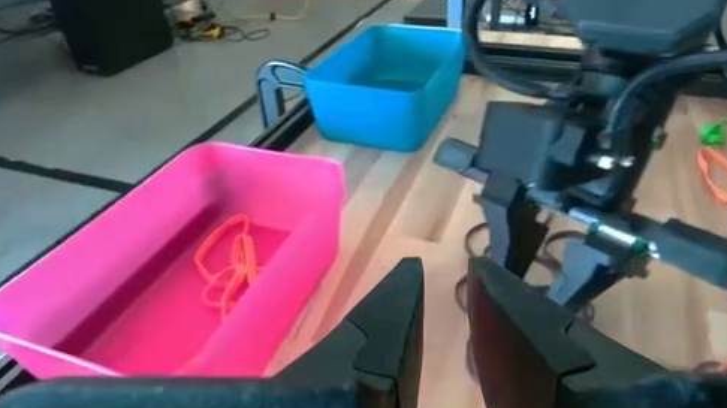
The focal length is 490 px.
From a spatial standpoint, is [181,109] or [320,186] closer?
[320,186]

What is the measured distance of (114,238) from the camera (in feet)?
1.05

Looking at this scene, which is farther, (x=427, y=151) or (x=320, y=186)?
(x=427, y=151)

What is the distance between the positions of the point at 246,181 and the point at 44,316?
15.1 cm

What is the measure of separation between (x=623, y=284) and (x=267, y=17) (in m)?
4.09

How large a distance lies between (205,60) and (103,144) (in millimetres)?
1099

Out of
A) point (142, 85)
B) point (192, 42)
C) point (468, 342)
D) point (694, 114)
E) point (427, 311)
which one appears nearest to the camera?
point (468, 342)

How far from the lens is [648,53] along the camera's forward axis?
7.25 inches

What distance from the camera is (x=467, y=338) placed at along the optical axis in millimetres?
289

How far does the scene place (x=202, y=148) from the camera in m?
0.37

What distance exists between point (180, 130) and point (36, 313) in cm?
233.1

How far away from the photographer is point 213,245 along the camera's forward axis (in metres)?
0.38

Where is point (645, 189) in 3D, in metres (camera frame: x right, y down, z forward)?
(0.240, -0.013, 0.391)

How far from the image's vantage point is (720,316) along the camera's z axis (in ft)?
0.93

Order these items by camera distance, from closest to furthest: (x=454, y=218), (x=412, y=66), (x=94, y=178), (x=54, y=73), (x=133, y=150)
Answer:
(x=454, y=218)
(x=412, y=66)
(x=94, y=178)
(x=133, y=150)
(x=54, y=73)

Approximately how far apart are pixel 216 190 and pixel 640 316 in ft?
1.03

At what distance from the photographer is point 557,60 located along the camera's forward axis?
61.1cm

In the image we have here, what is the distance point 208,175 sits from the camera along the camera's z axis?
0.38 meters

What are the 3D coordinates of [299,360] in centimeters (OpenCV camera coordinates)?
(-0.8, 2.0, 6.2)

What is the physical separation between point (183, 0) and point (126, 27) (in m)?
0.87

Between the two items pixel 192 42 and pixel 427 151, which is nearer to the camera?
pixel 427 151

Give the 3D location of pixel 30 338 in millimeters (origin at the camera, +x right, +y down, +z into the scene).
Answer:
(-179, 73, 278)

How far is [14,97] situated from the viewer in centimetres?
292.6
